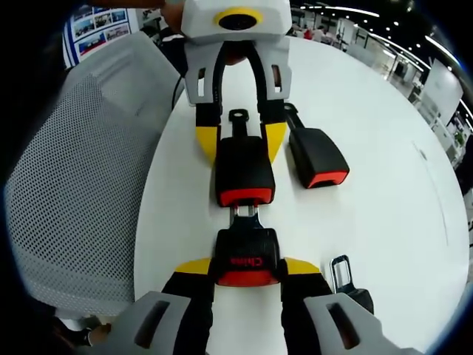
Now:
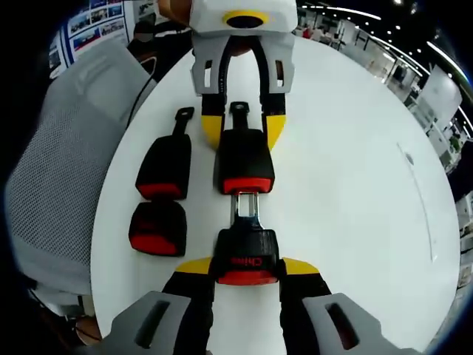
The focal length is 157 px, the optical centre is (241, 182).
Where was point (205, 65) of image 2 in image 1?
moved
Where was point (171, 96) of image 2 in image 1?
hidden
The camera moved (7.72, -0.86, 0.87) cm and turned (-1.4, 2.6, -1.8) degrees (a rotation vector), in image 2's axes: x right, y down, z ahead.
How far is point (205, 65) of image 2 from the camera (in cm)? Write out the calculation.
In image 1: it moved, so can't triangulate
Depth ≈ 12.2 cm
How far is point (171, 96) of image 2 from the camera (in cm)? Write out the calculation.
In image 1: hidden, so can't triangulate
Depth ≈ 25.7 cm
